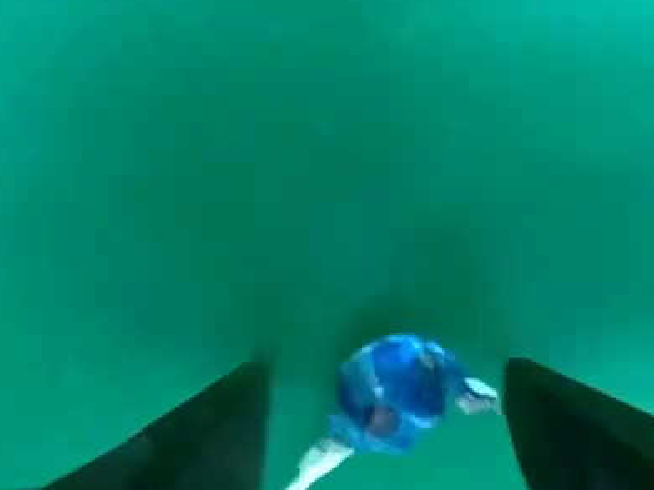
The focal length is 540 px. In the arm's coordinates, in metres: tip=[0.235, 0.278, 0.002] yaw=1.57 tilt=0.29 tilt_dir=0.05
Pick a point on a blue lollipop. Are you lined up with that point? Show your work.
Blue lollipop: pixel (392, 389)
Going straight down, the gripper lands at: (397, 382)
Error right in the picture ≈ -0.001 m
Error up in the picture ≈ 0.005 m
Picture right, in the arm's axes = (cos(yaw), sin(yaw)) = (cos(1.57), sin(1.57)) = (0.001, 1.000)
Picture up, in the arm's axes = (-sin(yaw), cos(yaw)) = (-1.000, 0.001)
Move = error right × picture right + error up × picture up = -0.001 × (0.001, 1.000) + 0.005 × (-1.000, 0.001) = (-0.005, -0.001) m
Goal = tip + move = (0.235, 0.278) + (-0.005, -0.001) = (0.230, 0.277) m
Distance to move = √((-0.005)² + (-0.001)²) = 0.005 m
Lined up (within 0.02 m)? 0.005 < 0.02, so yes
